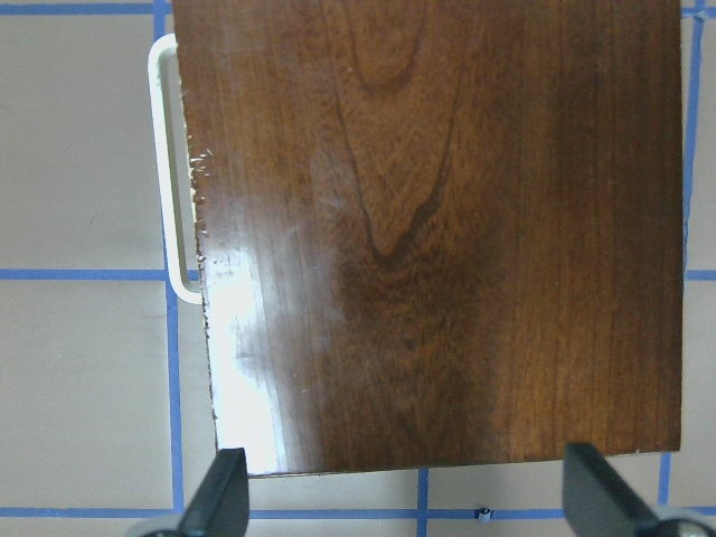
7.6 centimeters forward along the gripper axis — would that still leave it short of the white handle at pixel (162, 50)? (Y/N)
Y.
How far is the white handle at pixel (162, 50) displaced sideways from the gripper fingers in centimetres?
Left: 13.4 centimeters.
According to the camera on the gripper, do we move up or down to point at the white handle at pixel (162, 50)?
Up.
